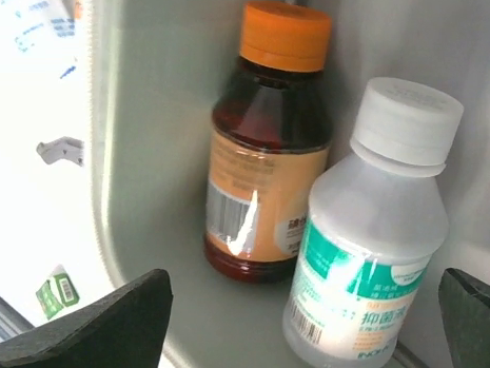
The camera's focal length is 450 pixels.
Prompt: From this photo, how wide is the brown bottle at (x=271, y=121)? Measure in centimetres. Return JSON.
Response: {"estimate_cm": 4.0}

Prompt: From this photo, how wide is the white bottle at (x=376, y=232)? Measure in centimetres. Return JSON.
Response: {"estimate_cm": 4.2}

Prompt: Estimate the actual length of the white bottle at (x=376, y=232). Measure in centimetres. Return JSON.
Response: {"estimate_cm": 10.2}

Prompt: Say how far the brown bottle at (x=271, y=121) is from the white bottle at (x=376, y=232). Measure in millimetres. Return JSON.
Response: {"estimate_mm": 51}

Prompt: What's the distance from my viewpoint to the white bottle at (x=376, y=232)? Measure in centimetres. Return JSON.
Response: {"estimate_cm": 13.3}

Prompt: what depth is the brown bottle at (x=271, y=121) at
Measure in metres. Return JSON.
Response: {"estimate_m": 0.148}

